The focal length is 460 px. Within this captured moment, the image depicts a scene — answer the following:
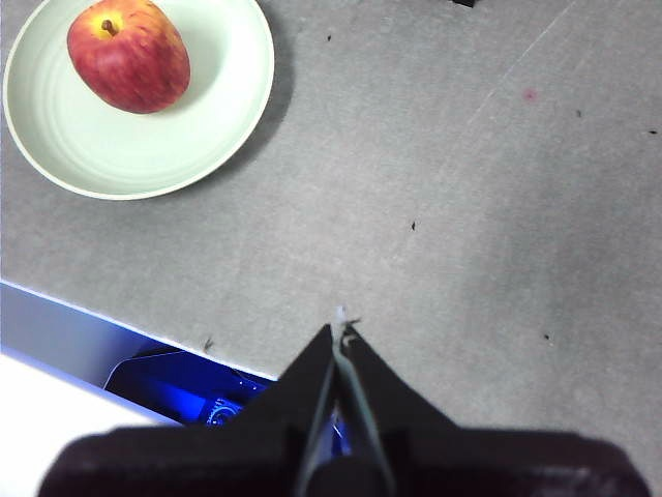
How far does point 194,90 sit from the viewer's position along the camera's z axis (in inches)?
14.15

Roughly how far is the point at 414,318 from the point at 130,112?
24.5 cm

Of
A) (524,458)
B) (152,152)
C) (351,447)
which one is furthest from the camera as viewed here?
(152,152)

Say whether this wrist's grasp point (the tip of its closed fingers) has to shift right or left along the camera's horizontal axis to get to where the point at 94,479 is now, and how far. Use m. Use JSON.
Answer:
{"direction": "left", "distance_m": 0.028}

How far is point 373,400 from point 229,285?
0.825 ft

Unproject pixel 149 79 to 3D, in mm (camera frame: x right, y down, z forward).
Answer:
(-124, -110, 307)

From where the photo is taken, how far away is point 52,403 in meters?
0.332

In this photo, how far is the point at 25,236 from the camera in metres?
0.338

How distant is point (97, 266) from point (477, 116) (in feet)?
0.970

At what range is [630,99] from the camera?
34.7cm

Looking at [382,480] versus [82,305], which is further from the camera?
[82,305]

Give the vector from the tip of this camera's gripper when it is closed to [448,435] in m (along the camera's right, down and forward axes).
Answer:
(0.014, -0.003, -0.076)

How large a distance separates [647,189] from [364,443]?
33.2cm

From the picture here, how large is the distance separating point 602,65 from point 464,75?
103mm

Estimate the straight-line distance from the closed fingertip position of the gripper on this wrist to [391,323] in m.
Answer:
0.187

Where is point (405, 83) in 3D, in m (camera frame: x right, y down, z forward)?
(0.051, -0.125, 0.357)

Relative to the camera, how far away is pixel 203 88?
1.178 feet

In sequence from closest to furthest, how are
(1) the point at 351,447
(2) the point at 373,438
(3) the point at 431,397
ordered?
(2) the point at 373,438 → (1) the point at 351,447 → (3) the point at 431,397

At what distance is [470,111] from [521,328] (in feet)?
0.533

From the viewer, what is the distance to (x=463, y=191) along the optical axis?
1.100 feet

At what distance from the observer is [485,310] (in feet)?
1.035

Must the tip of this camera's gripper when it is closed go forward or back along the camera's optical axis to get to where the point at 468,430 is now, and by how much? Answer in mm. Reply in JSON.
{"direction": "back", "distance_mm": 74}

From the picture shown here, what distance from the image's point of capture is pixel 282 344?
315 mm

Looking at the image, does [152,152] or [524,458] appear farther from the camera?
[152,152]

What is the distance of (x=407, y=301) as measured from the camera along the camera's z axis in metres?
0.319

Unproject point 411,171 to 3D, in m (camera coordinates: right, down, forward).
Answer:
(0.053, -0.055, 0.340)

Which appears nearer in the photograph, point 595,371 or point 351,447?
point 351,447
